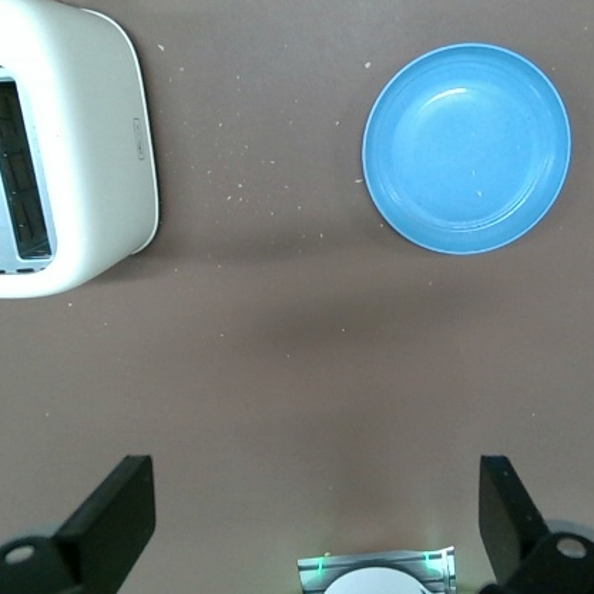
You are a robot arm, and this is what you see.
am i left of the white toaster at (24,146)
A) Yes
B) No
B
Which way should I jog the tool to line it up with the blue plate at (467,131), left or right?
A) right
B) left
A
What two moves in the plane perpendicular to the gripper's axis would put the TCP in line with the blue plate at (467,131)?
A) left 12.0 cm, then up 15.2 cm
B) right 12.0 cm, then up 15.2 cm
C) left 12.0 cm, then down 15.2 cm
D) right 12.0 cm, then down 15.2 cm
B
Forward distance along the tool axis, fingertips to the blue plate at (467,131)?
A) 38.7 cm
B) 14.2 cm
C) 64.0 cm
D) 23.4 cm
A
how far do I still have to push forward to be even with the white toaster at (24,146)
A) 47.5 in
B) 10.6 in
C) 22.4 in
B
